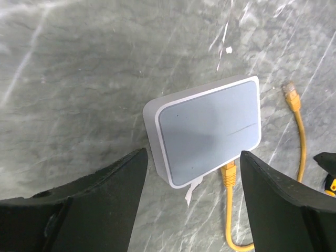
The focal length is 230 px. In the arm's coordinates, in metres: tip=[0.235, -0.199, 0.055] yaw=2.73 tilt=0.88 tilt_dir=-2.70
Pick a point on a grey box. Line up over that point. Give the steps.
Grey box: at (208, 131)
Spot straight below the gripper: (175, 145)
Offset right in the picture ≈ 0.030 m
Offset up in the picture ≈ 0.006 m
Picture right, in the arm's axes = (cos(yaw), sin(yaw)) = (cos(2.73), sin(2.73)) = (-0.916, 0.400)
Picture up, in the arm's axes = (-sin(yaw), cos(yaw)) = (-0.400, -0.916)
Move = offset right · picture right + offset up · picture up = 0.030 · (-0.916, 0.400) + 0.006 · (-0.400, -0.916) = (-0.030, 0.007) m
Target = tip + move = (0.235, -0.199) + (-0.030, 0.007) = (0.205, -0.192) m
Length of the move = √((-0.030)² + 0.007²) = 0.031 m
Lined up before moving (within 0.02 m)? 0.031 ≥ 0.02, so no
